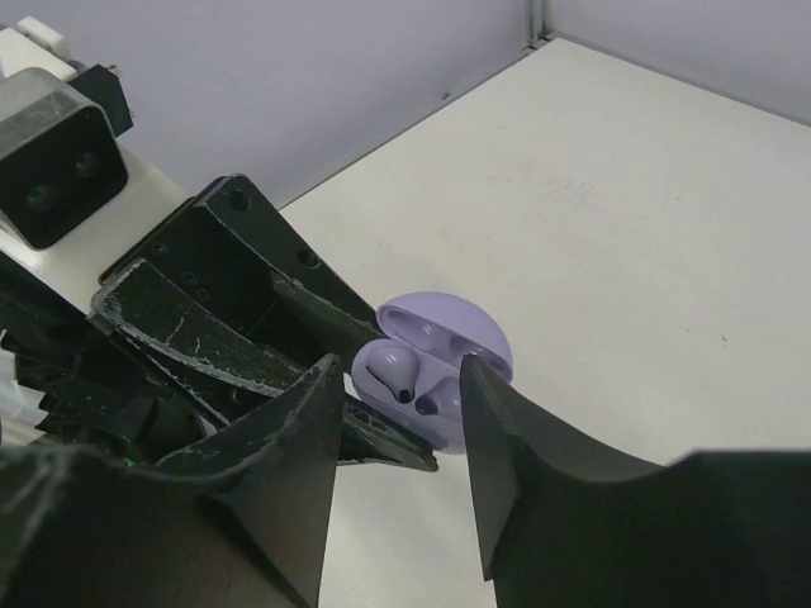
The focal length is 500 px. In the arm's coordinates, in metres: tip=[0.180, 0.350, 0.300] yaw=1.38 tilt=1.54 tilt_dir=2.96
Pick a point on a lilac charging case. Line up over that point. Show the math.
Lilac charging case: at (444, 326)
Going straight down, the gripper lands at: (406, 373)
Gap right in the picture ≈ 0.015 m
Gap up in the picture ≈ 0.009 m
Picture right, in the arm's axes = (cos(yaw), sin(yaw)) = (cos(1.38), sin(1.38)) = (0.190, 0.982)
Picture up, in the arm's axes = (-sin(yaw), cos(yaw)) = (-0.982, 0.190)
Move = gap right * picture right + gap up * picture up = 0.015 * (0.190, 0.982) + 0.009 * (-0.982, 0.190) = (-0.006, 0.016) m
Goal = tip + move = (0.180, 0.350) + (-0.006, 0.016) = (0.174, 0.366) m
Length of the move = sqrt((-0.006)^2 + 0.016^2) = 0.017 m
Lined up already (within 0.02 m)? 0.017 < 0.02, so yes
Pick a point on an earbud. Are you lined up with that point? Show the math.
Earbud: at (393, 364)
Going straight down, the gripper lands at: (406, 373)
Gap right in the picture ≈ -0.004 m
Gap up in the picture ≈ 0.003 m
Picture right, in the arm's axes = (cos(yaw), sin(yaw)) = (cos(1.38), sin(1.38)) = (0.190, 0.982)
Picture up, in the arm's axes = (-sin(yaw), cos(yaw)) = (-0.982, 0.190)
Move = gap right * picture right + gap up * picture up = -0.004 * (0.190, 0.982) + 0.003 * (-0.982, 0.190) = (-0.004, -0.003) m
Goal = tip + move = (0.180, 0.350) + (-0.004, -0.003) = (0.176, 0.347) m
Length of the move = sqrt((-0.004)^2 + (-0.003)^2) = 0.005 m
Lined up (within 0.02 m)? 0.005 < 0.02, so yes
